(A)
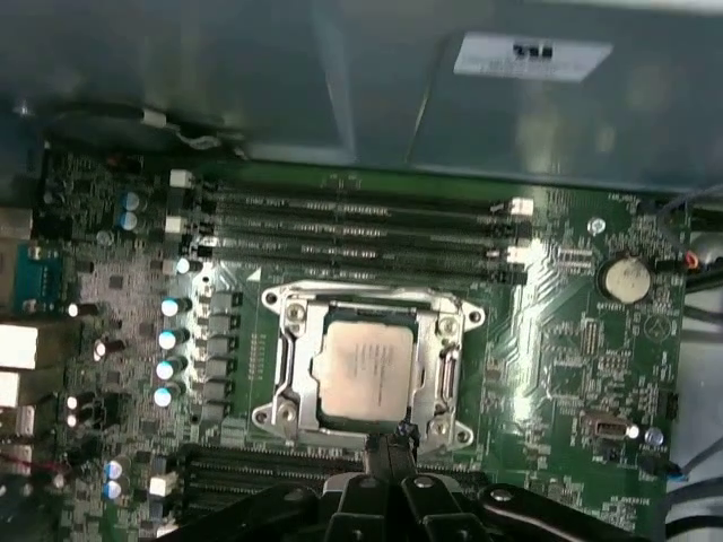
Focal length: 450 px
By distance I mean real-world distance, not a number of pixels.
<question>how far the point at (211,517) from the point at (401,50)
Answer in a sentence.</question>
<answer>That's roughly 111 mm.</answer>
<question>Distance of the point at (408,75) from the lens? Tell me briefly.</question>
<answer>Roughly 113 mm.</answer>
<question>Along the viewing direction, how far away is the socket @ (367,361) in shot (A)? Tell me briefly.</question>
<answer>Looks like 202 mm.</answer>
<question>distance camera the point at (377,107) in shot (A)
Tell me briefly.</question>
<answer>138 mm or so.</answer>
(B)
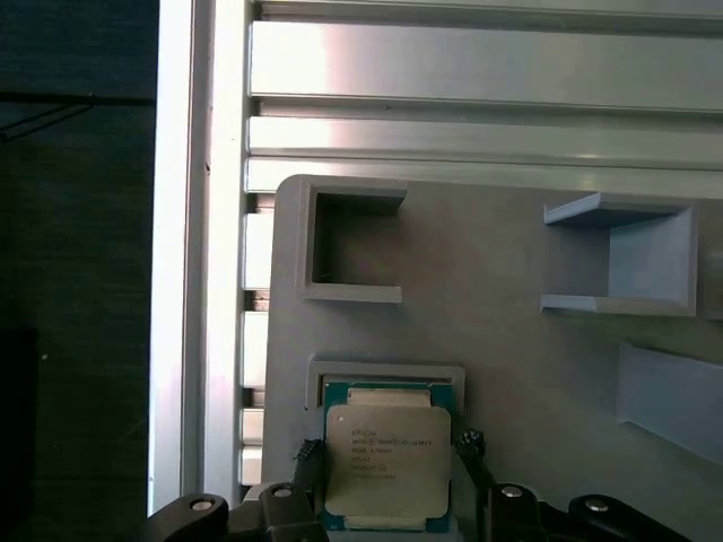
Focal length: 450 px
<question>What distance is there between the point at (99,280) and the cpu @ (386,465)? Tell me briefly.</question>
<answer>Somewhere around 1044 mm.</answer>
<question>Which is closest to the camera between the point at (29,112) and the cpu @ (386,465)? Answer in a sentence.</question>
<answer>It's the cpu @ (386,465).</answer>
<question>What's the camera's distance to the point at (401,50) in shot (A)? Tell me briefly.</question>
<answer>Roughly 101 mm.</answer>
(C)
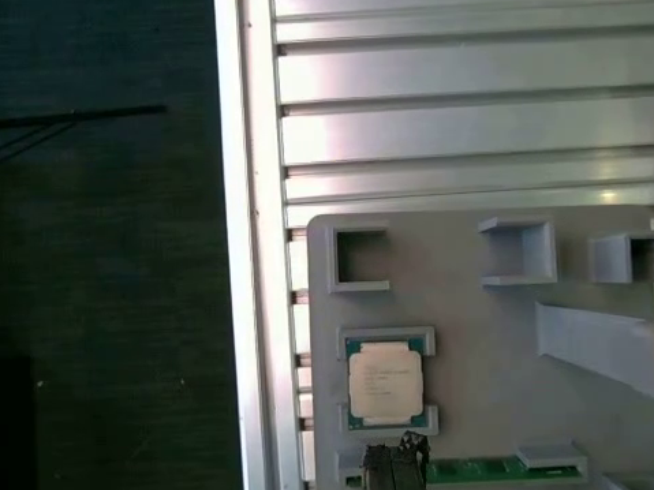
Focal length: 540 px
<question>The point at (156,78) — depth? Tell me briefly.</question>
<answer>Around 1226 mm.</answer>
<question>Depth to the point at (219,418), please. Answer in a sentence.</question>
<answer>I'd estimate 1176 mm.</answer>
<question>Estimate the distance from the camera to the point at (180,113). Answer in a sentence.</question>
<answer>Its depth is about 1217 mm.</answer>
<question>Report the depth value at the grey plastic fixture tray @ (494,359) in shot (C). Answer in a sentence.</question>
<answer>I'd say 330 mm.</answer>
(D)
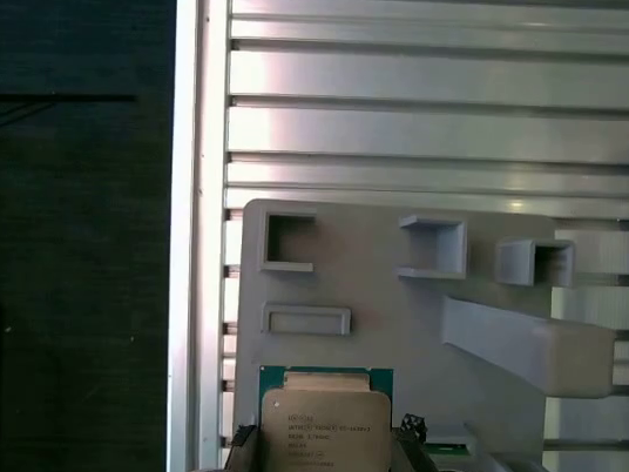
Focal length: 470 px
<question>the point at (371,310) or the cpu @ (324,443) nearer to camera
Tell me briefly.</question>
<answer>Closer: the cpu @ (324,443)</answer>
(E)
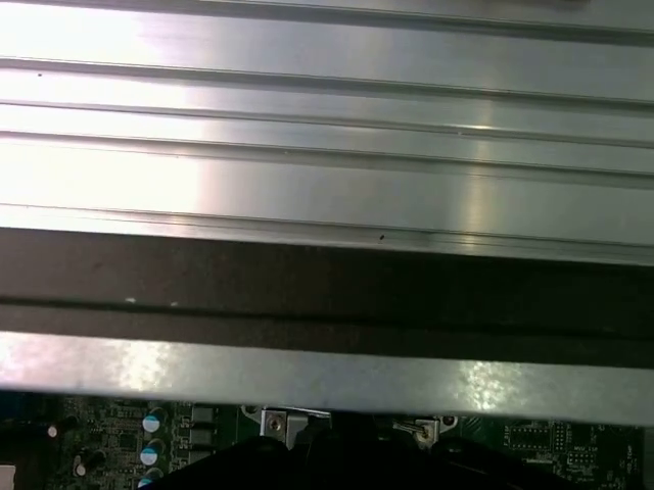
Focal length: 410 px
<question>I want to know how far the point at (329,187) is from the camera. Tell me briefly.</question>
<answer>Depth: 229 mm.</answer>
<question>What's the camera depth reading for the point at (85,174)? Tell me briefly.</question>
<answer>Estimated at 213 mm.</answer>
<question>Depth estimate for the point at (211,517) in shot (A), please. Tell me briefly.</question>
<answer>About 95 mm from the camera.</answer>
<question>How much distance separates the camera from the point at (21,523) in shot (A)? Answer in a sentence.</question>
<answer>The camera is 203 mm from the point at (21,523) in shot (A).</answer>
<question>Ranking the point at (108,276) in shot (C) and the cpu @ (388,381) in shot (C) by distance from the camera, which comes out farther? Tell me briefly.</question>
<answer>Farther: the point at (108,276) in shot (C)</answer>
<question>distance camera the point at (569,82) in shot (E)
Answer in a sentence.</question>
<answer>It's 216 mm away.</answer>
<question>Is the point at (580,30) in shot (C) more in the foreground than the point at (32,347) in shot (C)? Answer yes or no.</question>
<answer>Yes.</answer>
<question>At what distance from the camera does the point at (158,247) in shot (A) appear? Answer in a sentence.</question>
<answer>The depth is 212 mm.</answer>
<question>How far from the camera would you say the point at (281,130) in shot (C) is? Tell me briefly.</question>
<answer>351 mm from the camera.</answer>
